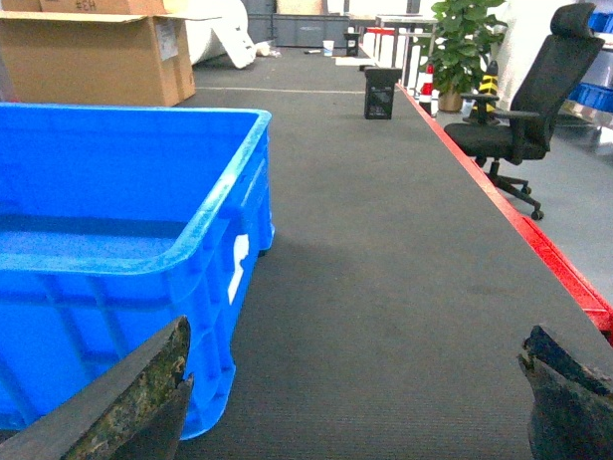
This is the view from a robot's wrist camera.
Where along the depth axis is the box @ (119, 250), counting from the camera in centimetres? 51.7 cm
Estimate how far from the lens pixel (363, 119) is. (in centimetres) 116.7 cm
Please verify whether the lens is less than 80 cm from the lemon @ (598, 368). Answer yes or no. can't see any lemon
